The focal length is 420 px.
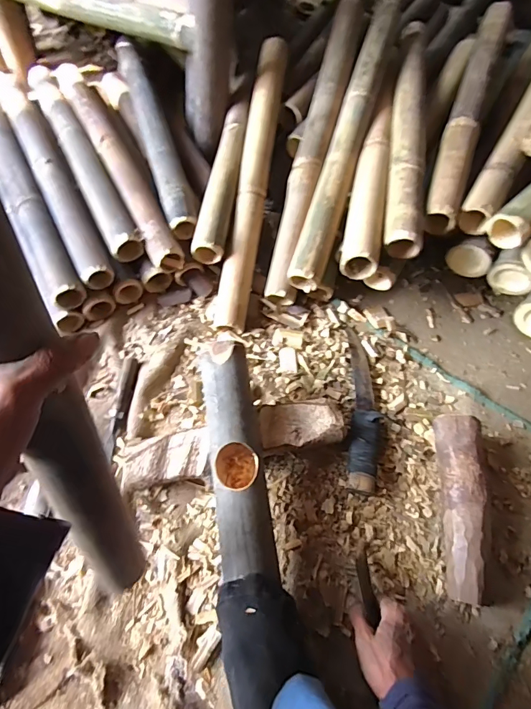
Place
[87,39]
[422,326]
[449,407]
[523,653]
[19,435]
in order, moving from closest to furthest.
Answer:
[19,435]
[523,653]
[449,407]
[422,326]
[87,39]

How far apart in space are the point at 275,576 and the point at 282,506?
0.418ft

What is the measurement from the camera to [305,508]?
2.047ft

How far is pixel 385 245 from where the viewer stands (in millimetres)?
657

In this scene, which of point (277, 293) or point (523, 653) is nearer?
point (523, 653)

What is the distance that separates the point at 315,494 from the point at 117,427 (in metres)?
0.33

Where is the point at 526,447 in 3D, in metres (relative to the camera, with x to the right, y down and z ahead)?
(0.416, 0.148, 0.664)

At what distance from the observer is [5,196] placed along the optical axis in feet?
2.65

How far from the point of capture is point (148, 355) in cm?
73.7

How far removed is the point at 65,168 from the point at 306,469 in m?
0.75

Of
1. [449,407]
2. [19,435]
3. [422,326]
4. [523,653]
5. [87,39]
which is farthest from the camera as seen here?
[87,39]

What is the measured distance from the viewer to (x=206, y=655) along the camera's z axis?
54.2 cm

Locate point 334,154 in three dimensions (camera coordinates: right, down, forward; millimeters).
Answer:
(126, -363, 760)

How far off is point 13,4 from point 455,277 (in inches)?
48.64

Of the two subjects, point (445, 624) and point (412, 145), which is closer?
point (445, 624)

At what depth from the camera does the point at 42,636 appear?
1.825 ft

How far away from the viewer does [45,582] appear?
0.58m

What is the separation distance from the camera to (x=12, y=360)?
10.38 inches

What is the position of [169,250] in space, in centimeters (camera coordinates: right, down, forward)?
(-16.8, -18.0, 73.1)

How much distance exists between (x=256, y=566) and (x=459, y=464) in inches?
12.50

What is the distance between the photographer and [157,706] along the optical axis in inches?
20.43

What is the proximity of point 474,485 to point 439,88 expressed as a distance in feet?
2.59
